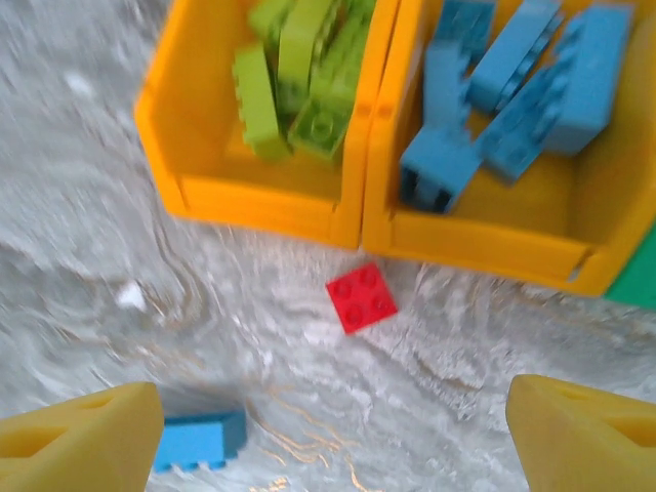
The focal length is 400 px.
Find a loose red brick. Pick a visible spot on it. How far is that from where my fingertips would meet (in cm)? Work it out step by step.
Where the fingertips would meet: at (334, 398), depth ≈ 9.3 cm
Loose red brick: at (361, 298), depth ≈ 22.3 cm
Ahead = object depth − fingertip depth = 22.3 − 9.3 = 13.0 cm
Right of the fingertips ≈ 1.7 cm
Down from the fingertips ≈ -0.6 cm
Distance = √(ahead² + right² + down²) = √(13.0² + 1.7² + (-0.6)²) = 13.1 cm
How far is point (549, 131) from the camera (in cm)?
19.5
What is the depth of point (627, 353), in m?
0.211
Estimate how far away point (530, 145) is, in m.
0.219
